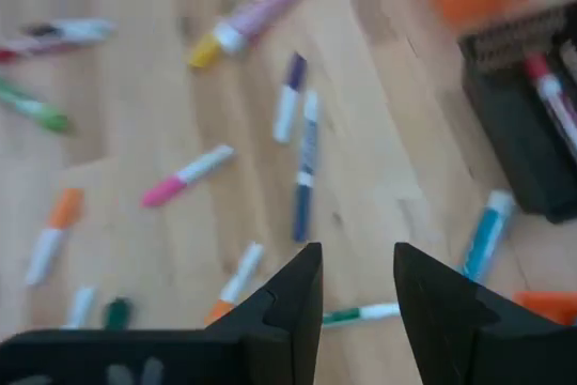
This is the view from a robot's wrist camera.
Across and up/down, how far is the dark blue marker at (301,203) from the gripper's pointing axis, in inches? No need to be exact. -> left by 1, down by 2
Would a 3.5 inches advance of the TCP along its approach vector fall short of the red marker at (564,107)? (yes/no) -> Yes.
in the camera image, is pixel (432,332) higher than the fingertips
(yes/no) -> No.
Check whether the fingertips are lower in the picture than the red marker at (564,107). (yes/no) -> Yes.
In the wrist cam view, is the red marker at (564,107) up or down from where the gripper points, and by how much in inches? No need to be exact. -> up by 1
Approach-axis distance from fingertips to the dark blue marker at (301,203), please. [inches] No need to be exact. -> 7
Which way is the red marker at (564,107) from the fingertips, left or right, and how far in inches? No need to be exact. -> right by 7
